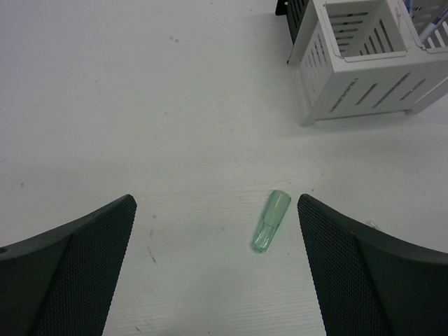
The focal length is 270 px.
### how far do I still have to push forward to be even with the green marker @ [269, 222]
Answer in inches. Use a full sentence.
The along-axis distance from the fingertips to the green marker @ [269, 222] works out to 4.1 in.

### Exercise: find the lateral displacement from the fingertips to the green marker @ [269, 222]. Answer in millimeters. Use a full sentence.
The lateral move that lines the hand up with the green marker @ [269, 222] is 63 mm to the right.

